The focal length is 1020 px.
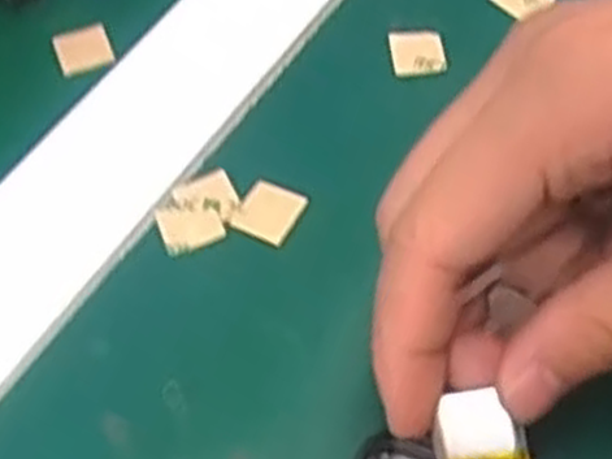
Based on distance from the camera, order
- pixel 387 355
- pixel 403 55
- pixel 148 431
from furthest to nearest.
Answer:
pixel 403 55
pixel 148 431
pixel 387 355

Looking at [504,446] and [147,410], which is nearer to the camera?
[504,446]

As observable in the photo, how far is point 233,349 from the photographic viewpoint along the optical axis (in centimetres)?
24.6

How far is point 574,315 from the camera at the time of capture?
193mm

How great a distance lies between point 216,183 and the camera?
0.273 m

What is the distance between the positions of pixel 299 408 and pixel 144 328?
43mm

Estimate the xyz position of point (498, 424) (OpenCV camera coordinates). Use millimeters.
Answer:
(39, 40, 206)

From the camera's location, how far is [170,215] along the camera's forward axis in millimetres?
267

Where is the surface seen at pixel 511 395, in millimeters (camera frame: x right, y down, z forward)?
(41, 33, 200)

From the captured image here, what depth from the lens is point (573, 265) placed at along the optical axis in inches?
8.48

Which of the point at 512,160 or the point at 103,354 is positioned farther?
the point at 103,354

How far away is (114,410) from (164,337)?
20 millimetres

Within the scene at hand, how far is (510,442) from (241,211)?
97mm

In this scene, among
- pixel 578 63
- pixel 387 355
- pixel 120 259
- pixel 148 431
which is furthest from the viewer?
pixel 120 259

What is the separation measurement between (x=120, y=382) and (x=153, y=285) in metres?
0.026

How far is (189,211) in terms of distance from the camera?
0.267m

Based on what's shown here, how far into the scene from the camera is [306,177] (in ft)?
0.896

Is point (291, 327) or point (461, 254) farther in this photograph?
point (291, 327)

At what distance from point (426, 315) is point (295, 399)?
0.055 m

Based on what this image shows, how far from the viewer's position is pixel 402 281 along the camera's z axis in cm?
19.1

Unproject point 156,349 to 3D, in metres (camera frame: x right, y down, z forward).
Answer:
(-0.035, 0.028, 0.246)

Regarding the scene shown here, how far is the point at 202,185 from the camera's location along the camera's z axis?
10.73 inches

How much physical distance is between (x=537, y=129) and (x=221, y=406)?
105mm
